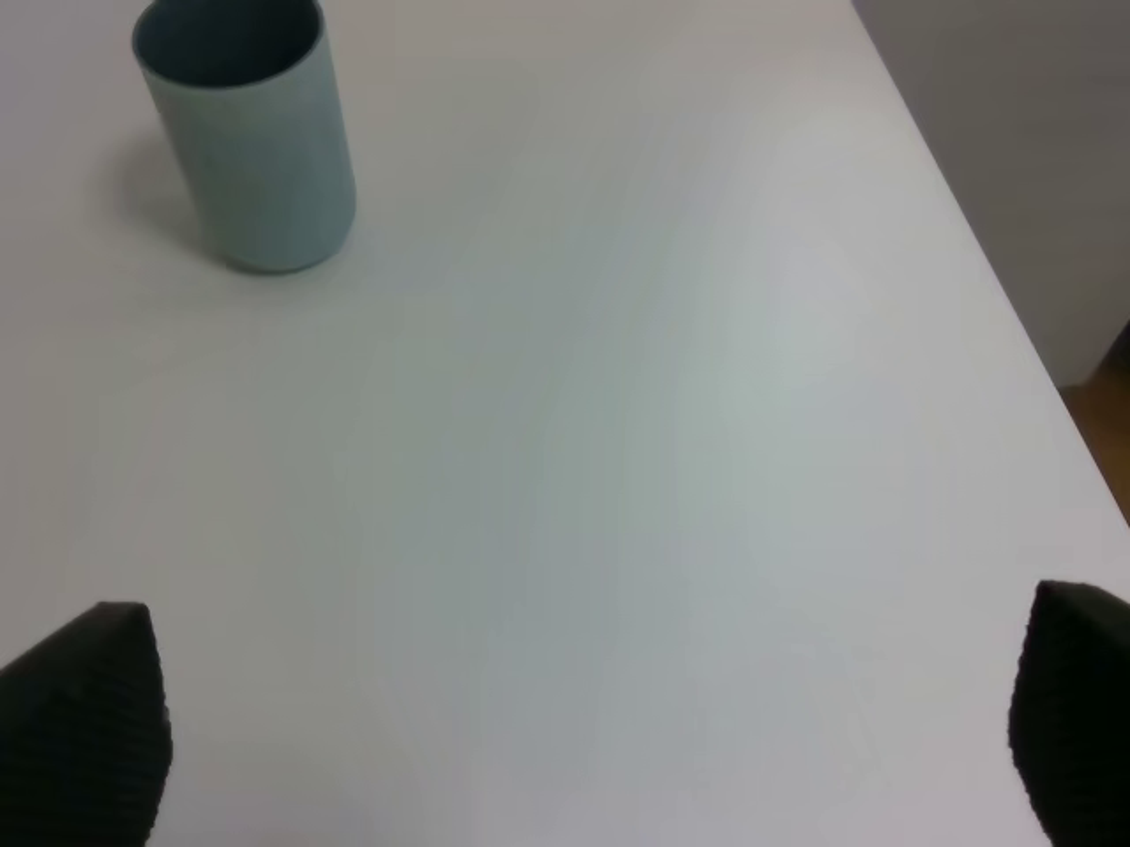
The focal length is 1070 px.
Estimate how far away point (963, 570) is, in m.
0.398
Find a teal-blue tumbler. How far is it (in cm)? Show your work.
Position in the image: (249, 133)
Edges: (172, 146), (341, 113)
Apparent size = √((341 - 172)² + (146 - 113)²) = 172 px
Real size ≈ 6.5 cm
Depth = focal length × real size / apparent size = 1070 × 6.5 / 172 = 40.4 cm
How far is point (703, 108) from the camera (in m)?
0.564
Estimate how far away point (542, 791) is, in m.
0.340
